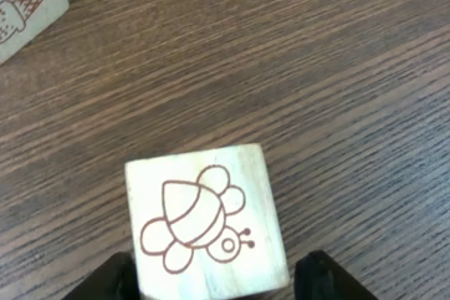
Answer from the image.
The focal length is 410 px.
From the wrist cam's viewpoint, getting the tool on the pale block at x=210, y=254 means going up.
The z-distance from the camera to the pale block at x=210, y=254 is 8 cm.
